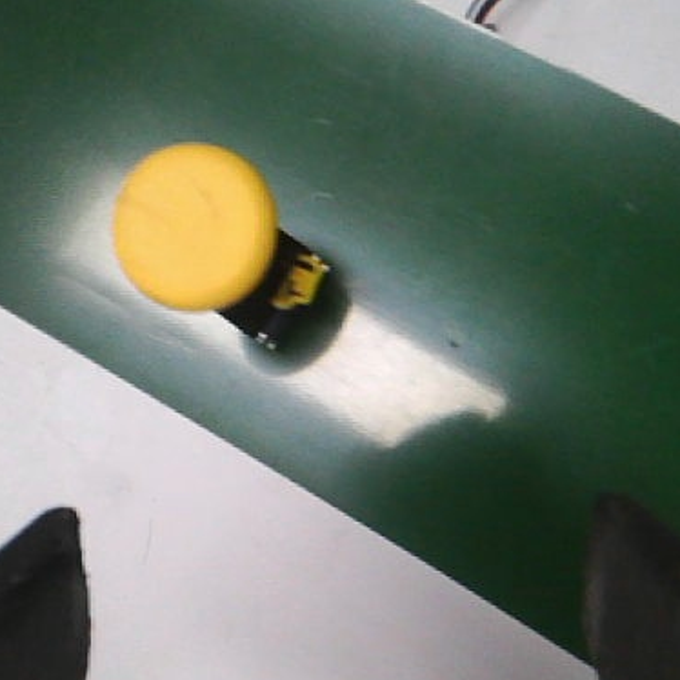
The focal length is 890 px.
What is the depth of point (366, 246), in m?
0.269
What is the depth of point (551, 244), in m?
0.263
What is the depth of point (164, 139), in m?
0.280
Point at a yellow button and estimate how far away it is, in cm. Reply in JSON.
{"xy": [195, 230], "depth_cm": 17.9}
